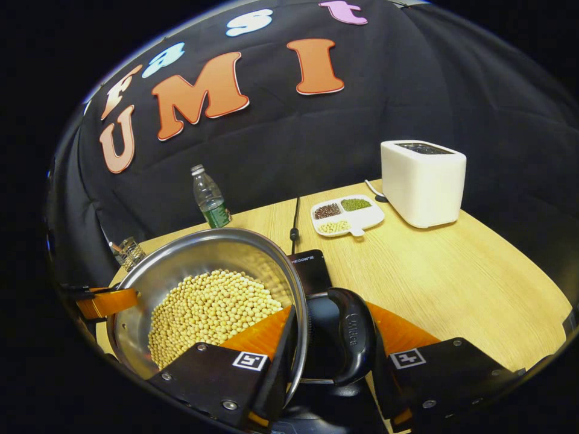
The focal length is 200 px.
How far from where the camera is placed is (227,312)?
18.8 cm

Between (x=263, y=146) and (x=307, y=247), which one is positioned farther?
(x=263, y=146)

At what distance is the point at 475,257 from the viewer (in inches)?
7.69

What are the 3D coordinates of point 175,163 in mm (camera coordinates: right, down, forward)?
(-429, -221, 594)

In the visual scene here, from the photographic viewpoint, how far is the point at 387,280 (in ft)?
0.778

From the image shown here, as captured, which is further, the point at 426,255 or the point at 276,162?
the point at 276,162

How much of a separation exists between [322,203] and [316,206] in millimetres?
20

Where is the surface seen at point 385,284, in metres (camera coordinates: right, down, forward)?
(0.132, 0.110, 0.232)

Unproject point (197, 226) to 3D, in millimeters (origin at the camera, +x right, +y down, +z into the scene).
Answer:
(-339, 38, 648)

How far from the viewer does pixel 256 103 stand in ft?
1.670

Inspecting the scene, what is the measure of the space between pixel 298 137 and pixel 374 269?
20.04 inches

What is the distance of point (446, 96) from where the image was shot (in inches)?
16.54

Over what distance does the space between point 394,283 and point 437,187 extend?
193 millimetres

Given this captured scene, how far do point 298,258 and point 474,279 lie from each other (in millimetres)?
270

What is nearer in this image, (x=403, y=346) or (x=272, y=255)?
(x=403, y=346)

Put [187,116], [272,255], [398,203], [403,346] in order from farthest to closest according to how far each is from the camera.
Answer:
[187,116]
[398,203]
[272,255]
[403,346]

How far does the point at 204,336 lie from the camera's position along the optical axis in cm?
15.9

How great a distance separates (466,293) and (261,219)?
513mm

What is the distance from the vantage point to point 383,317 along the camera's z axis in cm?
9.9

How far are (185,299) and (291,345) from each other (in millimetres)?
195

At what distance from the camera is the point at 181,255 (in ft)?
0.797

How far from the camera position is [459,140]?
481 millimetres

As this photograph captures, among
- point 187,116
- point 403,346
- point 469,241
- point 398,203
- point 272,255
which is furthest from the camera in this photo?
point 187,116
